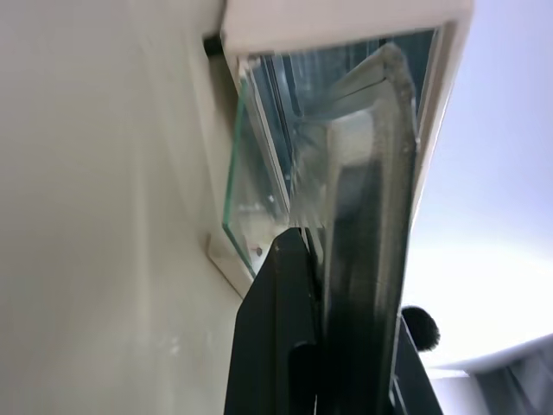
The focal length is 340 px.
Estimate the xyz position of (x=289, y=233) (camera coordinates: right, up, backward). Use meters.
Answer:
(0.003, -0.006, -0.084)

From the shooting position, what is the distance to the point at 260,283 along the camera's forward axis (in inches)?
2.70

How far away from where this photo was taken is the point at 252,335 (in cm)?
6.1

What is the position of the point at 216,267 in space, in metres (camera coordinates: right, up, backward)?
(-0.043, -0.042, -0.245)

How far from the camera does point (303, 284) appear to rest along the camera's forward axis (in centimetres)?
6.7

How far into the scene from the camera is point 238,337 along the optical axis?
62mm

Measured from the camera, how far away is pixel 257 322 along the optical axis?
63mm

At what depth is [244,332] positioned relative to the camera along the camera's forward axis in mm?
62

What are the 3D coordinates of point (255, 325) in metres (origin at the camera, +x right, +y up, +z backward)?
(-0.004, -0.021, -0.063)

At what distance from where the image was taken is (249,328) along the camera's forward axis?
0.205 ft

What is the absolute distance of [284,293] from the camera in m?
0.07

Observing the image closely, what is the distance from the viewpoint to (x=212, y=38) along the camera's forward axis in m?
0.25
